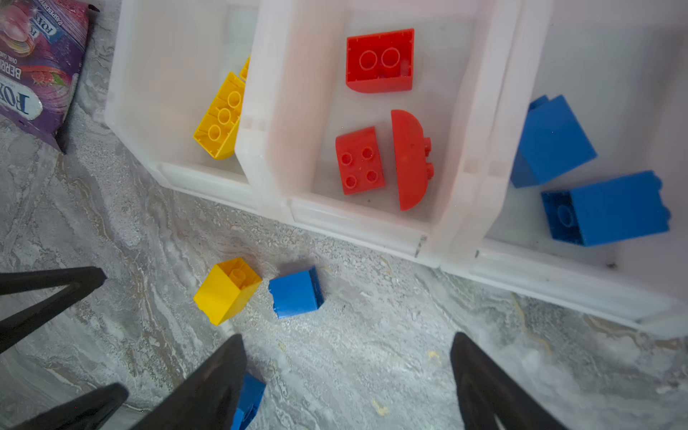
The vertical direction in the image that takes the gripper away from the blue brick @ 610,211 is down.
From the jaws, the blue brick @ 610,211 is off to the right as seen in the photo.
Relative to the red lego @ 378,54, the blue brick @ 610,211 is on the right in the image.
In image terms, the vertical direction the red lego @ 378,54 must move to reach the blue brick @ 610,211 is down.
